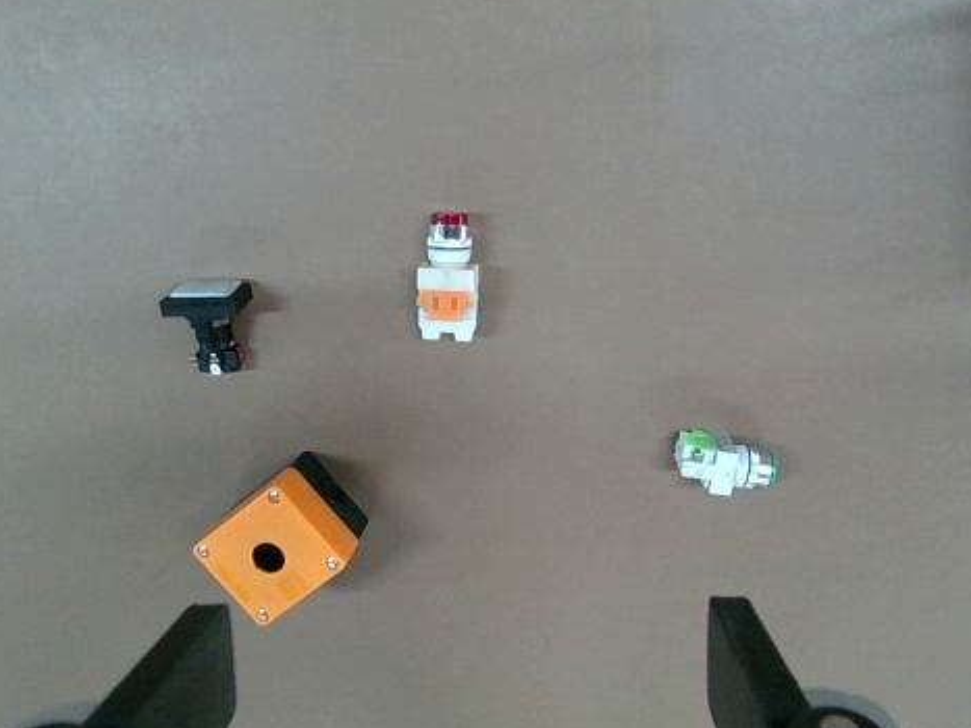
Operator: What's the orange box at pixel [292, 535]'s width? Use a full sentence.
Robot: The orange box at pixel [292, 535] has a width of 9.7 centimeters.
